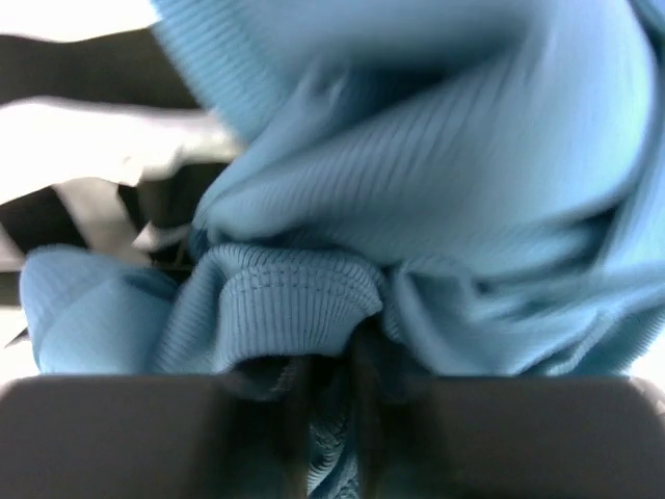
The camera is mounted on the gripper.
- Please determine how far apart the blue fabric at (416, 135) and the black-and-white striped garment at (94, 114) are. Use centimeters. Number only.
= 12.0
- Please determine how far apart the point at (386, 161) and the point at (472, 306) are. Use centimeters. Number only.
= 5.4
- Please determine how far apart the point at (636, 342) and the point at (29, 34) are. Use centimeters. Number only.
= 22.8
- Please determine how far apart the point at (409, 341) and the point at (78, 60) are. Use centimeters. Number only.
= 14.5
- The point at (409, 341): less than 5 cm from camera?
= No.
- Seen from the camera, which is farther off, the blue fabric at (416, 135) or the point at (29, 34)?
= point at (29, 34)
